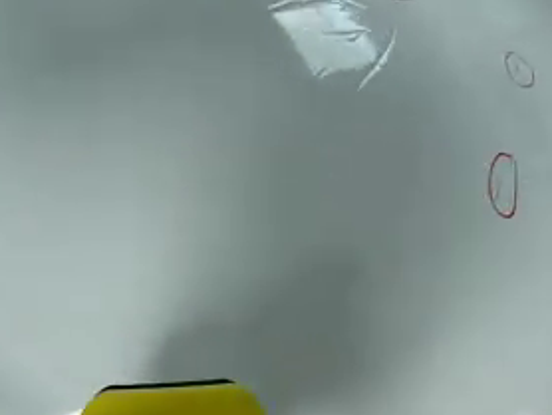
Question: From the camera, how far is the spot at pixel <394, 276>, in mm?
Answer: ~201 mm

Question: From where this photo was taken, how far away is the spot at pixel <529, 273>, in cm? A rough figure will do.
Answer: ~23 cm

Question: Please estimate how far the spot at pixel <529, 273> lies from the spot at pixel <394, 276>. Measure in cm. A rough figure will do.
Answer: ~10 cm

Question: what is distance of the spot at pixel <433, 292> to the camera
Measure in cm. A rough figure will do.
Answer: ~20 cm

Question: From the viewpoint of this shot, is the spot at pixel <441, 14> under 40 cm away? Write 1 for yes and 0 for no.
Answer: 1

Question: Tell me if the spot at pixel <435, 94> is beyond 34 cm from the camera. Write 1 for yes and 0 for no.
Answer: 0

